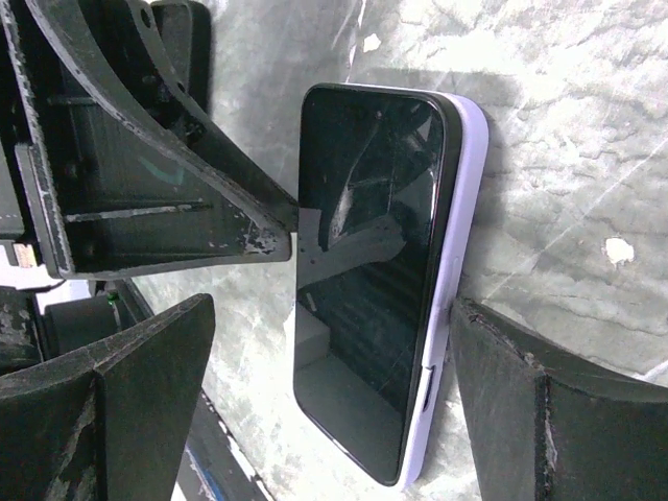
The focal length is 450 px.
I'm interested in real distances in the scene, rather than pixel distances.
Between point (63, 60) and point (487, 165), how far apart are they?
13.4 centimetres

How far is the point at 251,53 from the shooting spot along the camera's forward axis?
0.760 ft

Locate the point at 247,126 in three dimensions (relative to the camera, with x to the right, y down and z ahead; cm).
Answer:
(-4.6, -6.6, 24.3)

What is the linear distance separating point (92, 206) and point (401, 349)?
0.123m

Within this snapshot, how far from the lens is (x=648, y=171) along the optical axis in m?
0.106

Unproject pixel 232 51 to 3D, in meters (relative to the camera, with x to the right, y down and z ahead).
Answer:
(-0.055, -0.108, 0.246)

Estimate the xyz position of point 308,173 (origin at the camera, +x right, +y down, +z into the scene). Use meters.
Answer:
(-0.010, -0.030, 0.177)

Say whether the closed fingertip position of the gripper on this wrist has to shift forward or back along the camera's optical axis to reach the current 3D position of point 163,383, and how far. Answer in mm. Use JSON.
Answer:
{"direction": "back", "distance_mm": 39}

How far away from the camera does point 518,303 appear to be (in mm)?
136

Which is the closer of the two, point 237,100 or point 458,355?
point 458,355

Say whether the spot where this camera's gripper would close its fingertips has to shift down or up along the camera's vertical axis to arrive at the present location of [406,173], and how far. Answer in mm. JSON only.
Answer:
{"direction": "up", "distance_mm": 41}

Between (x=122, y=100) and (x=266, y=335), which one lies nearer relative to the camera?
(x=122, y=100)

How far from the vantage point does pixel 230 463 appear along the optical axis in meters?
0.313

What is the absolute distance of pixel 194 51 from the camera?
10.24 inches

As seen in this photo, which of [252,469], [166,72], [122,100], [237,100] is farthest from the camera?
[252,469]

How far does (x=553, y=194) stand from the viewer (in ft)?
0.406

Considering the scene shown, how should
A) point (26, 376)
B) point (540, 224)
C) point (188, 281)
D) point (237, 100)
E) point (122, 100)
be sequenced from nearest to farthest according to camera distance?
point (26, 376) < point (540, 224) < point (122, 100) < point (237, 100) < point (188, 281)

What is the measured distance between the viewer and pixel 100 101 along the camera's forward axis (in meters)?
0.148

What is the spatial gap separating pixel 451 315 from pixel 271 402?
0.497 feet

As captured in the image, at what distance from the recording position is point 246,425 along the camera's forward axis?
0.289 metres

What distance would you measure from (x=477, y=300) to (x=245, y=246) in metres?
0.090

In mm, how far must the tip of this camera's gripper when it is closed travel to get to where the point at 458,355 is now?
43

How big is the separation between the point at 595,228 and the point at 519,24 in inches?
2.40

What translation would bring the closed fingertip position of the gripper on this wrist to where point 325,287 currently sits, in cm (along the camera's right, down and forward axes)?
(-0.3, -0.3, 3.2)

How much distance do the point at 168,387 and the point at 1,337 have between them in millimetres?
324

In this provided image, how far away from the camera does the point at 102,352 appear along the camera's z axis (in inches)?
3.76
